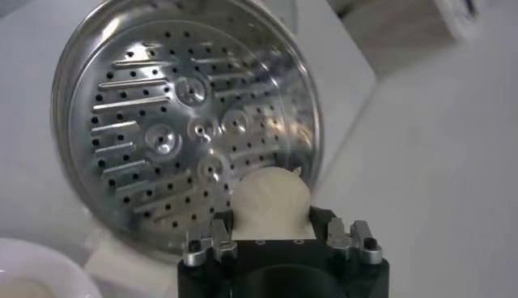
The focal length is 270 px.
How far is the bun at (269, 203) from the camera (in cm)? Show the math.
True span ≈ 6.6 cm
Edge pixels: (232, 203), (310, 203)
Span in the image = 310 − 232 = 78 px
Distance from the camera = focal length × true span / span in the image = 270 × 6.6 / 78 = 22.8 cm
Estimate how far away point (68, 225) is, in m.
0.38
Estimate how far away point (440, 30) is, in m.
0.69
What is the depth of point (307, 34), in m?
0.65
